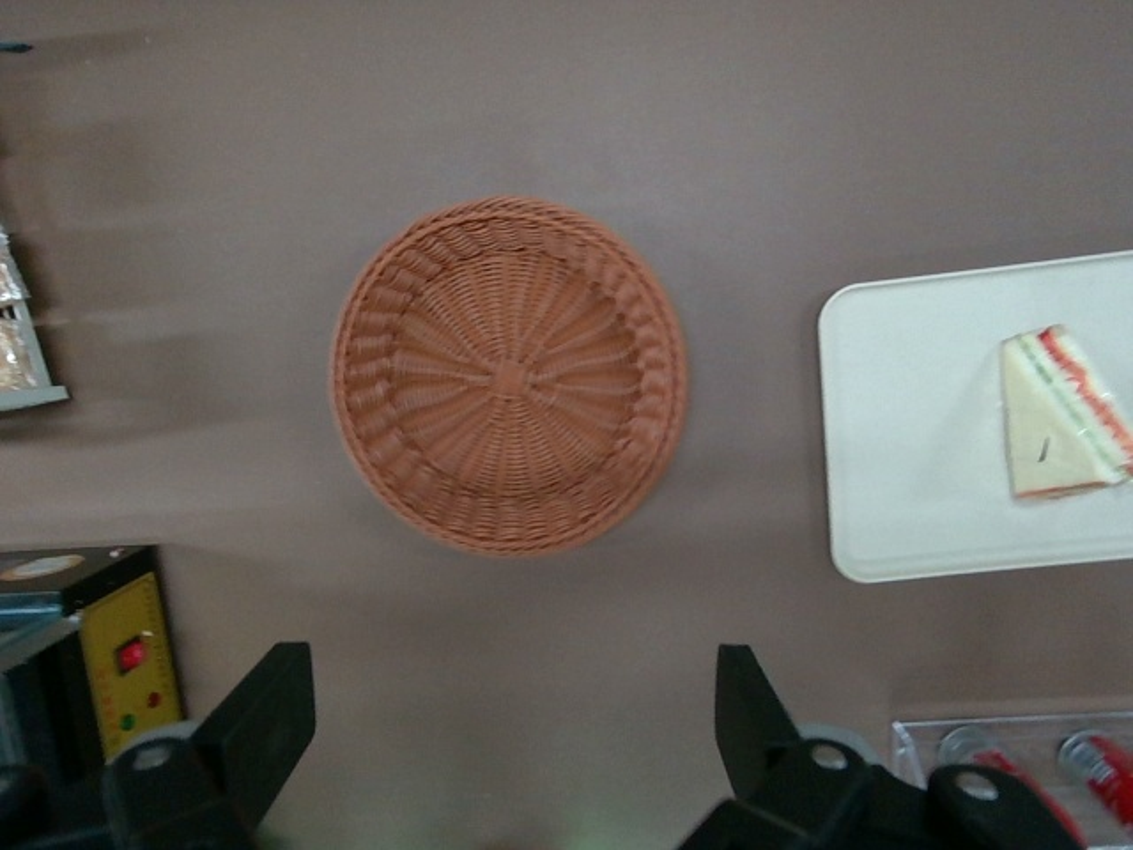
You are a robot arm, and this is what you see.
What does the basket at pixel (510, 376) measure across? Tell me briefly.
The basket at pixel (510, 376): about 29.1cm.
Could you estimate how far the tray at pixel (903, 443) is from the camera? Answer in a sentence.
The camera is 60.0cm from the tray at pixel (903, 443).
